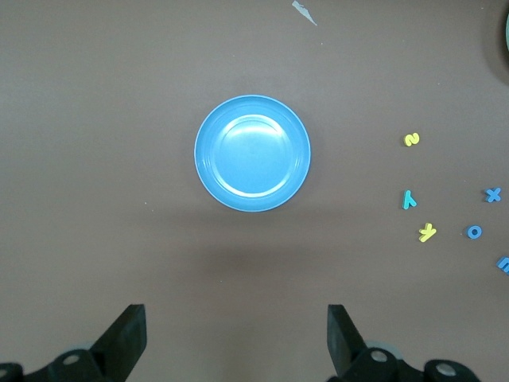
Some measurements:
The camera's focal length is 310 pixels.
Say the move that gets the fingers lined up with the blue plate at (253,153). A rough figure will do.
Right by 3 millimeters, then up by 101 millimeters.
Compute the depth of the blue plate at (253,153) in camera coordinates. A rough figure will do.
539 millimeters.
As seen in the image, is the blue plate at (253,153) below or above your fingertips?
Above.
